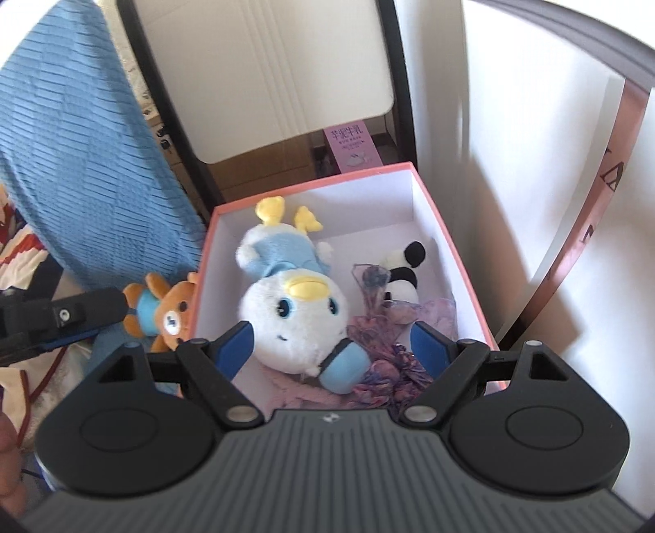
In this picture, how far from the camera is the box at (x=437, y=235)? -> The depth is 13.2 in.
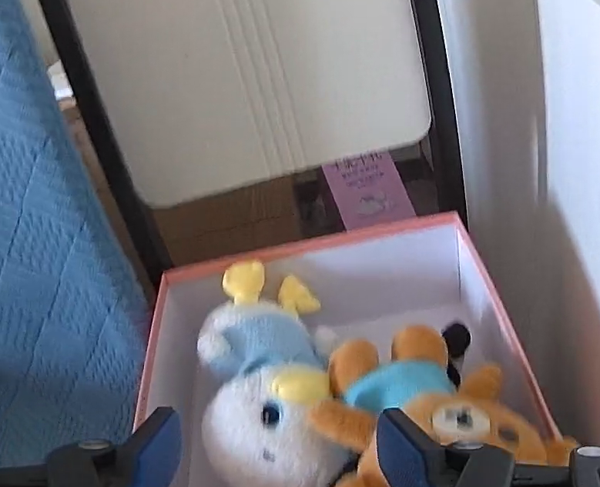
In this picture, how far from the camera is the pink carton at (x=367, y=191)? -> The depth is 46.3 in.
